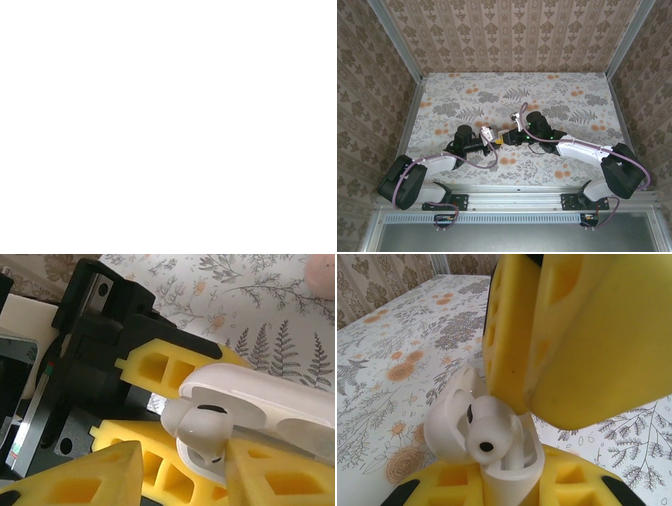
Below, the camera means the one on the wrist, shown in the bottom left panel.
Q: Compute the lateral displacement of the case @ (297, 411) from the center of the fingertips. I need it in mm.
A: Looks like 30 mm to the right.
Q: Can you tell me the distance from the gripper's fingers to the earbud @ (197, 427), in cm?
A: approx 0.9 cm
